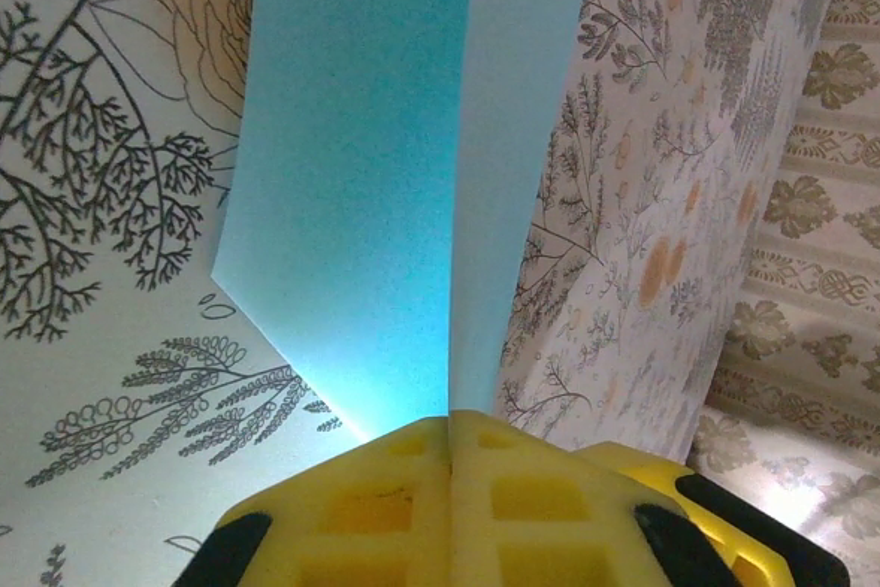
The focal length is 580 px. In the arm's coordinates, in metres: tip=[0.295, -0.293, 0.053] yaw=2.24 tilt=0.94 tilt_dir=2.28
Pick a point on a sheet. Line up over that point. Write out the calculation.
Sheet: at (362, 169)
Spot straight below the gripper: (376, 402)
Offset right in the image ≈ 0.002 m
Offset up in the image ≈ 0.042 m
Image right, in the arm's axes = (cos(yaw), sin(yaw)) = (cos(2.24), sin(2.24)) = (-0.620, 0.784)
Image up, in the arm's axes = (-sin(yaw), cos(yaw)) = (-0.784, -0.620)
Move = offset right × image right + offset up × image up = 0.002 × (-0.620, 0.784) + 0.042 × (-0.784, -0.620) = (-0.034, -0.024) m
New position = tip + move = (0.295, -0.293) + (-0.034, -0.024) = (0.261, -0.317) m
Length of the move = √((-0.034)² + (-0.024)²) = 0.042 m
Lined up before the move (within 0.02 m)? 0.042 ≥ 0.02, so no
